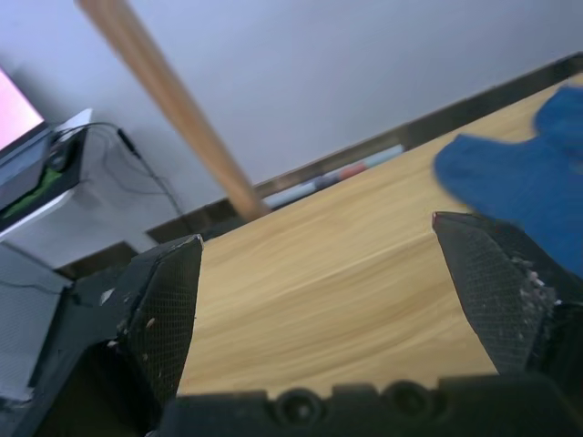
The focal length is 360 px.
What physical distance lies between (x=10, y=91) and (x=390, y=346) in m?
1.137

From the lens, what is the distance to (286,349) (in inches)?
12.42

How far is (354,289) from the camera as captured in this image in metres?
0.323

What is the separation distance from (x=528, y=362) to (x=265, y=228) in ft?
1.167

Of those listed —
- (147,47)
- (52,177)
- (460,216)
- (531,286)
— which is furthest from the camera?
(52,177)

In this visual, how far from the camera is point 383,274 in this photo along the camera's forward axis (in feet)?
1.053

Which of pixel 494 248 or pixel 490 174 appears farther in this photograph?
pixel 490 174

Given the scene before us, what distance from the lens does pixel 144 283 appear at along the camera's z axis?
7.2 cm

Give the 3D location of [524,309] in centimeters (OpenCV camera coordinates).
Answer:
(4.3, 1.8, 6.7)

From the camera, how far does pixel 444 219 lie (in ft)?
0.333

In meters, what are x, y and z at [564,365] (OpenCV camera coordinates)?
(0.047, 0.026, 0.062)

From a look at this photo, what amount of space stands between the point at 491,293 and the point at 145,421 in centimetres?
7.9

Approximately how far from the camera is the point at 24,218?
784 mm

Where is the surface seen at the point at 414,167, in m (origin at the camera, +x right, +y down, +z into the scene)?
(0.127, -0.051, 0.379)

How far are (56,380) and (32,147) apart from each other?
1149 millimetres

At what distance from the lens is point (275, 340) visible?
32.4cm

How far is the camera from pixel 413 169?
0.378 metres

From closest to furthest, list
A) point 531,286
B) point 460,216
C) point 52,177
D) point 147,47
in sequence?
point 531,286 < point 460,216 < point 147,47 < point 52,177

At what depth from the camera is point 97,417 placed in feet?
0.224

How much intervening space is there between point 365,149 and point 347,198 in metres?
0.904

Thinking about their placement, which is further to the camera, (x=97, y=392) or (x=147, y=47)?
(x=147, y=47)

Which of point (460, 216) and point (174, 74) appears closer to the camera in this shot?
point (460, 216)

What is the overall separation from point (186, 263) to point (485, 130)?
36.7cm
